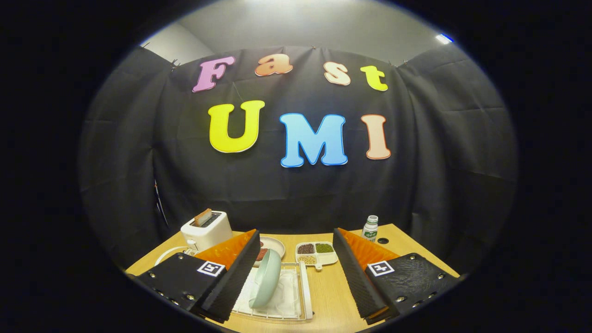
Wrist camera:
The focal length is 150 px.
How far does the camera sit from the white toaster at 206,230 (inches)? A rough figure will do. Just the number. 16
How far does the camera sit from the small bottle at 370,229 (inches)? A rough figure will do. Just the number. 17
How far does the camera sit from the small plate at 273,244 (inches)? A rough figure will do. Just the number. 22
How far does the camera sit from the divided white dish at 316,253 (inches)? A rough figure will do. Just the number. 20
